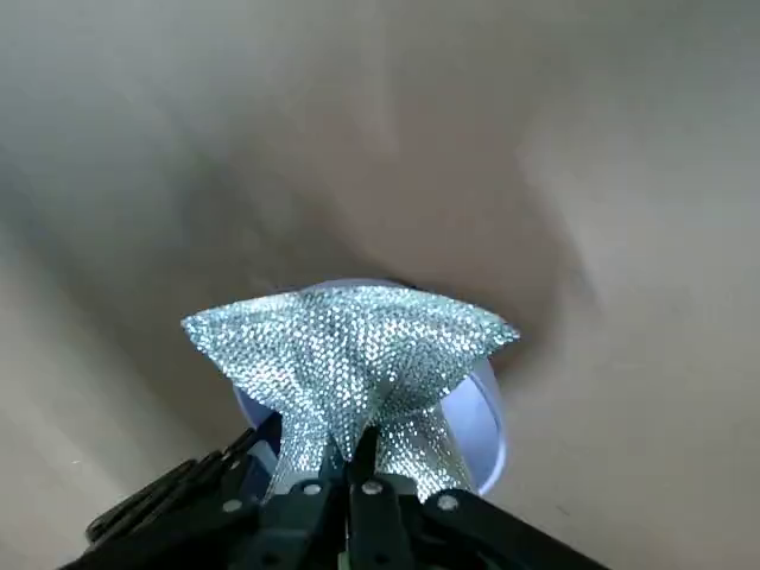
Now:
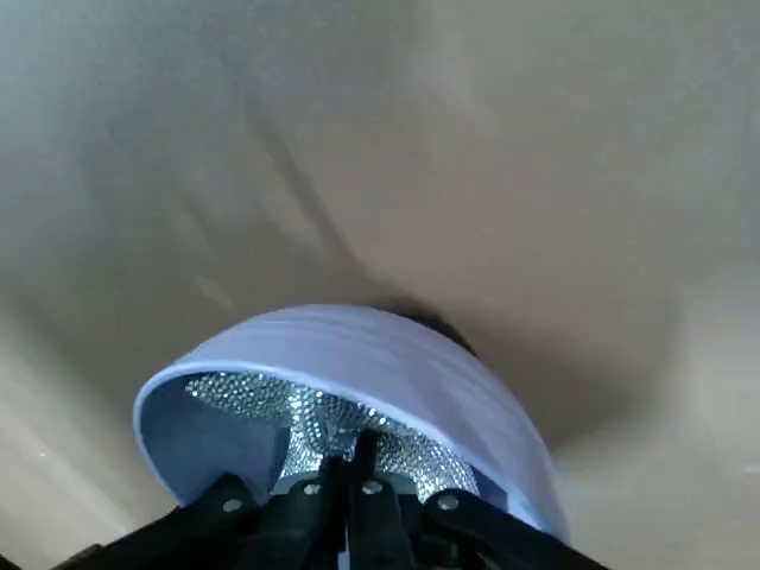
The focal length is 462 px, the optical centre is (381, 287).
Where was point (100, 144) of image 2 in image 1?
[199, 186]
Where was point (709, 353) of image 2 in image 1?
[583, 289]
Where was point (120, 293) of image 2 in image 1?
[193, 294]
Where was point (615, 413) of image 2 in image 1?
[539, 338]
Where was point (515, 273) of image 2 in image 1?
[470, 250]
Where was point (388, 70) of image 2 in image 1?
[392, 138]
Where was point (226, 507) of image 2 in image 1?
on the gripper
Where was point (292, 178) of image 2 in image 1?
[332, 201]
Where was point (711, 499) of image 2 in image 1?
[604, 392]
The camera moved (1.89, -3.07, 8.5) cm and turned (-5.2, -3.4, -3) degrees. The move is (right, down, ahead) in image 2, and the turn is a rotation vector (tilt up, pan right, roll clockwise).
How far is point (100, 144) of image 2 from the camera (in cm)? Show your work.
Same point in image 1: (199, 186)
Lens distortion: small
With the camera's turn undone = (199, 186) rotated by (5.2, 3.4, 3) degrees = (232, 135)
Parallax in x = 232 - 100 = 132 px
Pixels from centre = 232 - 381 = -149 px
Depth = (focal length × move right - pixels from centre × move ahead) / parallax = (462 × 1.89 - (-149) × 8.5) / 132 = (873.18 - (-1266.5)) / 132 = 2139.68 / 132 = 16.2 cm
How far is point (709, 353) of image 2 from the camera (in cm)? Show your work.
Same point in image 1: (583, 289)
Lens distortion: small
With the camera's turn undone = (583, 289) rotated by (5.2, 3.4, 3) degrees = (618, 258)
Parallax in y = 258 - 353 = -95 px
Pixels from centre = 258 - 287 = -29 px
Depth = (focal length × move down - pixels from centre × move ahead) / parallax = (462 × (-3.07) - (-29) × 8.5) / (-95) = (-1418.34 - (-246.5)) / (-95) = -1171.84 / (-95) = 12.3 cm
